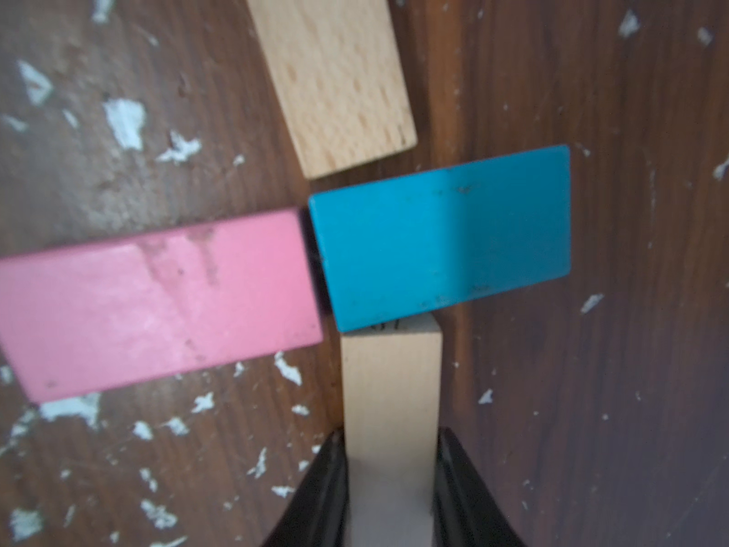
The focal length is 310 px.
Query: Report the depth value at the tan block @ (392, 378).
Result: I'd estimate 7 centimetres.
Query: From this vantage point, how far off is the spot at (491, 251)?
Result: I'd say 7 centimetres.
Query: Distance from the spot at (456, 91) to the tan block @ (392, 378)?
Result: I'd say 7 centimetres.
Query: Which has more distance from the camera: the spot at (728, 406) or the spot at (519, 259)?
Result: The spot at (728, 406) is farther.
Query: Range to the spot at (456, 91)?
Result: Roughly 7 centimetres.
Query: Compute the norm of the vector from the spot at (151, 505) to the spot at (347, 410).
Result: roughly 7 centimetres
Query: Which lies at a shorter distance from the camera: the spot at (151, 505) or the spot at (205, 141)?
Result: That's the spot at (205, 141).
